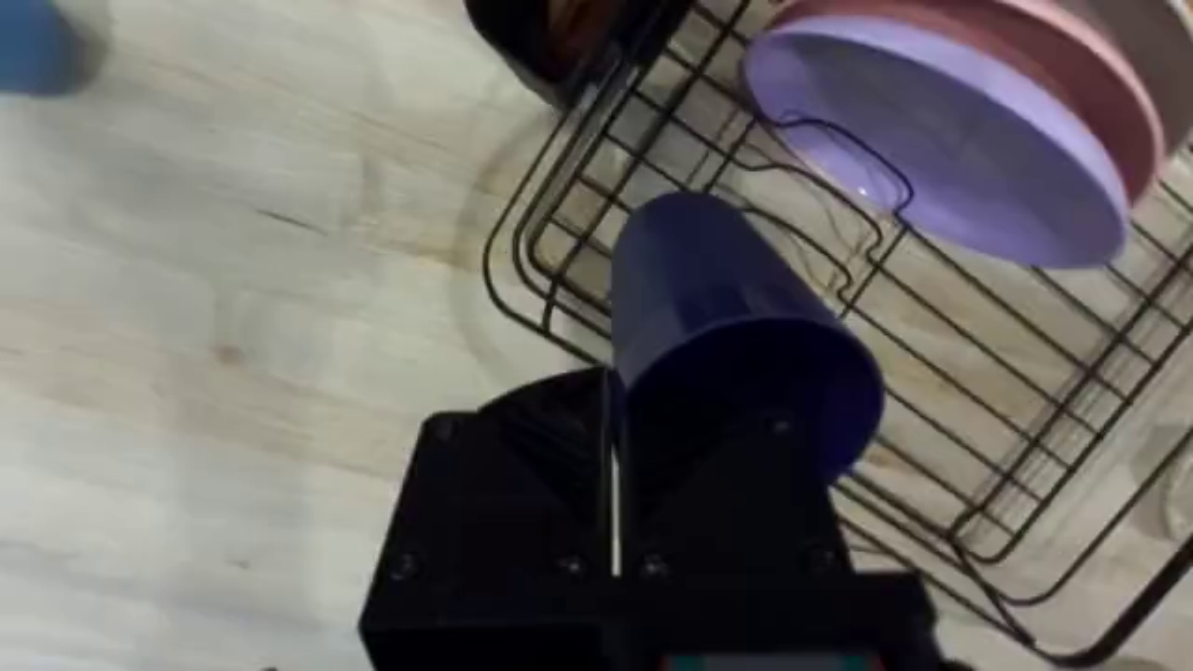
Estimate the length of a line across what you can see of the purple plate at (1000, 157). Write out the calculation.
Actual span ≈ 16.0 cm
Edge pixels: (756, 43), (1125, 227)
Span in the image = √((1125 - 756)² + (227 - 43)²) = 412 px
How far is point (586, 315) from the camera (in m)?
0.399
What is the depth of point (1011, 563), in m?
0.460
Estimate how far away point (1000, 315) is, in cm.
42.3
